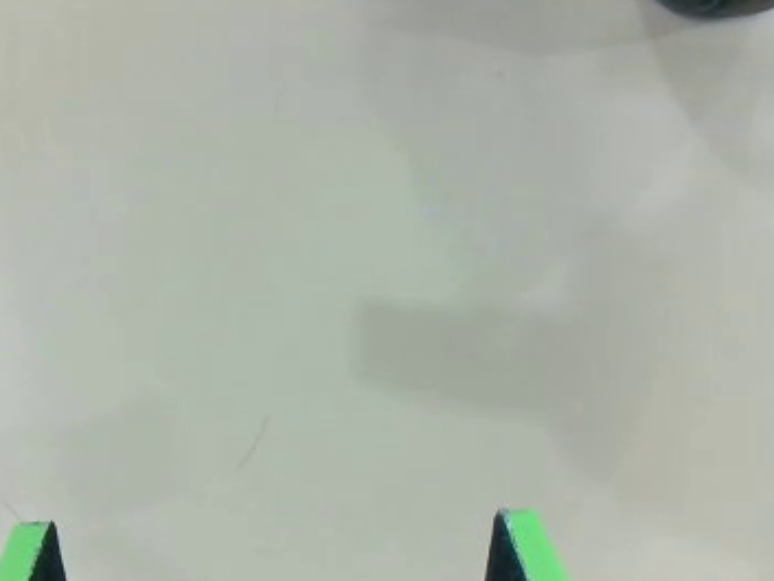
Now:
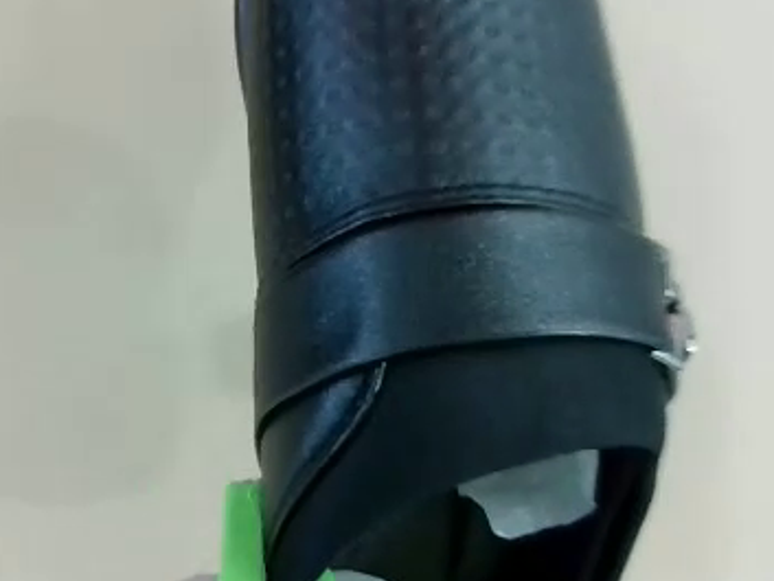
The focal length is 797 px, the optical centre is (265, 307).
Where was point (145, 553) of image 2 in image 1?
[200, 428]
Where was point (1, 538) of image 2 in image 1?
[74, 441]
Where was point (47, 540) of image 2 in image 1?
[112, 434]
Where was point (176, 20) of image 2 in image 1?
out of view
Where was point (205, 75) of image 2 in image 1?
out of view
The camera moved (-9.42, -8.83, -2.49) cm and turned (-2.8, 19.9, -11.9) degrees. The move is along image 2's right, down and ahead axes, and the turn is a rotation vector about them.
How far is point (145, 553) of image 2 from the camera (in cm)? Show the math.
Same point in image 1: (200, 428)
Lens distortion: too large to triangulate
Depth ≈ 32.6 cm
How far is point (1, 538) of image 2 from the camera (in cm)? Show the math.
Same point in image 1: (74, 441)
Lens distortion: too large to triangulate
Depth ≈ 32.9 cm
